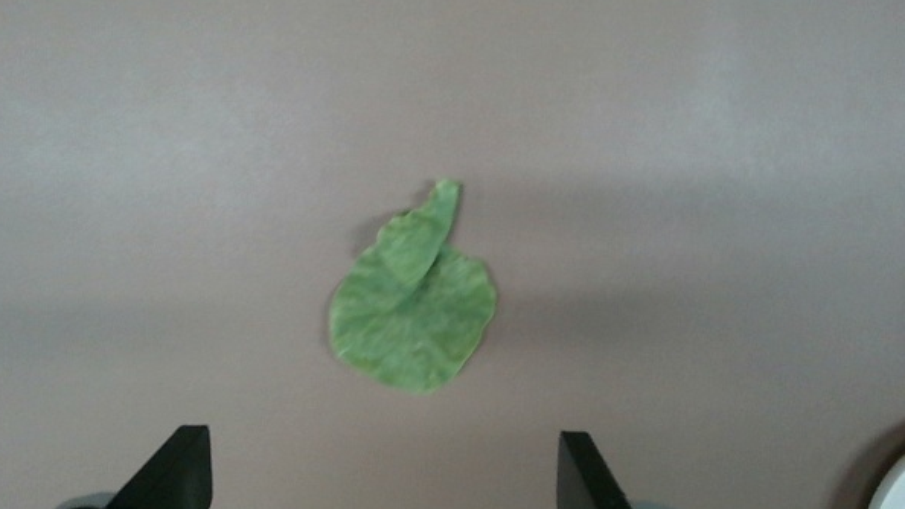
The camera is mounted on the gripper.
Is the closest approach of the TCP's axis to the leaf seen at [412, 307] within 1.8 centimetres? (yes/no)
Yes.
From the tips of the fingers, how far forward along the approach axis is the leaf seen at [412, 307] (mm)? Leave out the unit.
242
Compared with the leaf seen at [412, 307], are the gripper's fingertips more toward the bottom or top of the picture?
Bottom.
